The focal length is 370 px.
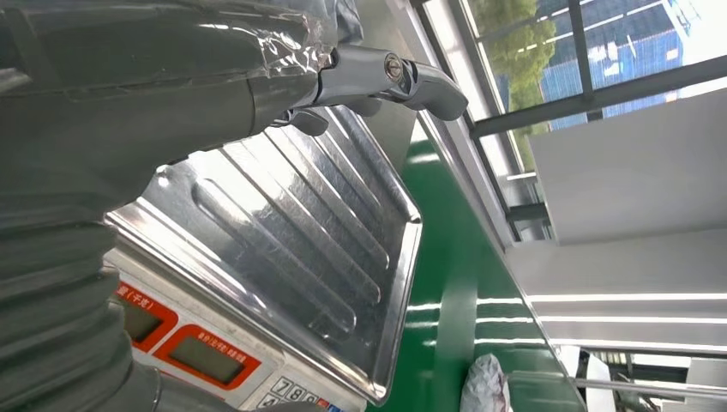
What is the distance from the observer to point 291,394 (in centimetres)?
28.6

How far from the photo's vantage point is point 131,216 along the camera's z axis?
18.8cm
